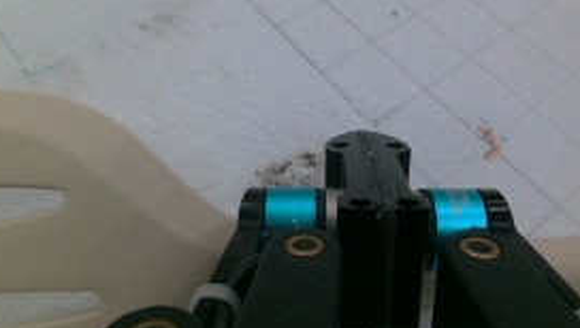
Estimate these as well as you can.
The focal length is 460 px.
[request] From where this photo was taken, how far away is point [171, 120]? Tell me briefly.
[reply] In camera coordinates, point [171, 120] has a depth of 5.2 in.
[request] Next, the distance between point [122, 41] and point [553, 35]. Tell me briefly.
[reply] As the crow flies, point [122, 41] to point [553, 35] is 5.4 in.
[request] Depth estimate for point [553, 35], please. Tell me briefly.
[reply] Point [553, 35] sits 5.6 in from the camera.
